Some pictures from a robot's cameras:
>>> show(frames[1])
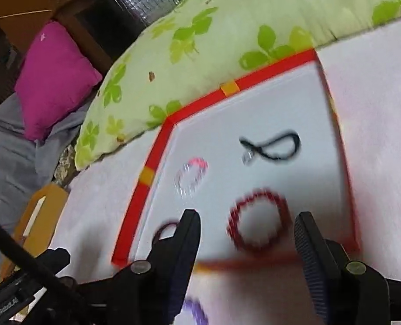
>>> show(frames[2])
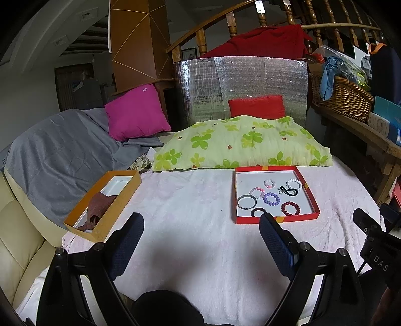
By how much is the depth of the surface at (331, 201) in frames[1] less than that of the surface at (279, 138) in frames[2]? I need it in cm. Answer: 41.8
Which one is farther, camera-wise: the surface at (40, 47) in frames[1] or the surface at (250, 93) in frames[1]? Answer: surface at (40, 47) in frames[1]
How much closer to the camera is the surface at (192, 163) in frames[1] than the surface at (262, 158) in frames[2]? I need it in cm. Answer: 26.2
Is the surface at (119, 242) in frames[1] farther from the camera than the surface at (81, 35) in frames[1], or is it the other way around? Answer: surface at (81, 35) in frames[1]
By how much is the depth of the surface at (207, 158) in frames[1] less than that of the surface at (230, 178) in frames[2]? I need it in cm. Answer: 25.6
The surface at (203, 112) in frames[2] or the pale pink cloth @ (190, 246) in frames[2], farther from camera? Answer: surface at (203, 112) in frames[2]
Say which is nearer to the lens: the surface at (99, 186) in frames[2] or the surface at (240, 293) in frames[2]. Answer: surface at (240, 293) in frames[2]
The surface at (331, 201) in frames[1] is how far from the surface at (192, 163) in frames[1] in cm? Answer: 20.1
